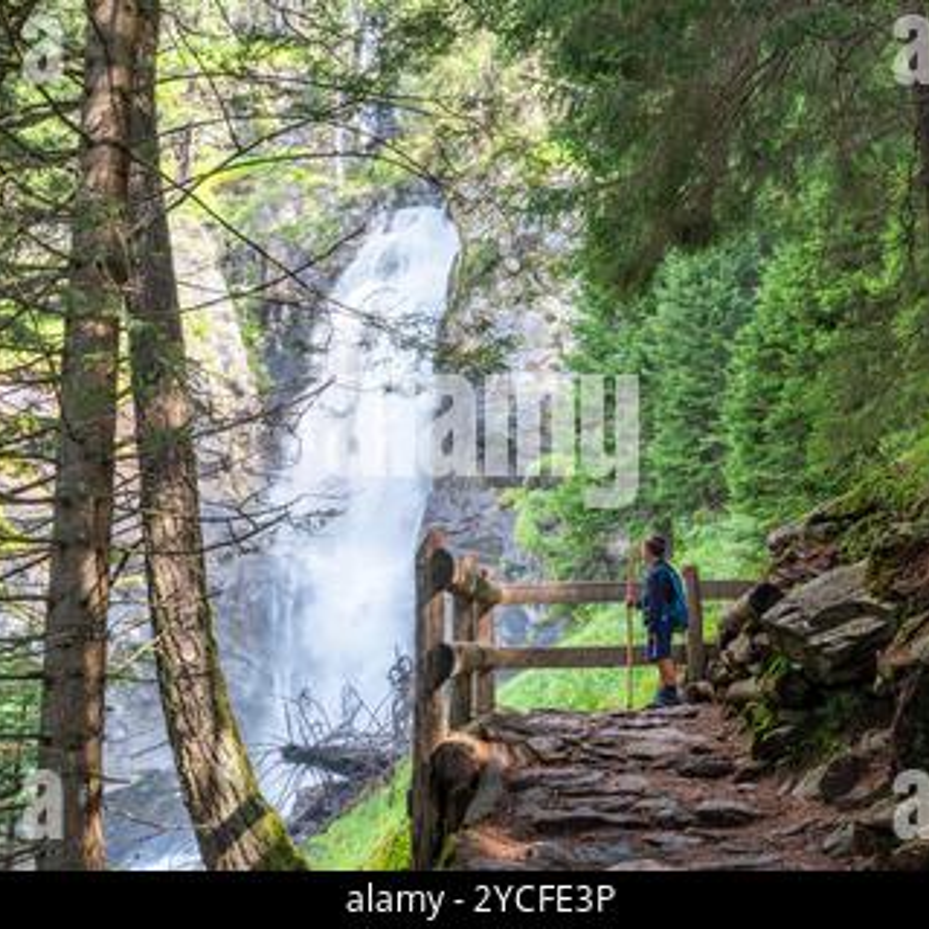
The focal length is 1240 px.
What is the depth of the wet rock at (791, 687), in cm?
650.6
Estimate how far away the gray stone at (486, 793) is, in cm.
613.1
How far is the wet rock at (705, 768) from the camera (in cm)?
683.6
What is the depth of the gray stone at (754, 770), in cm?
655.5
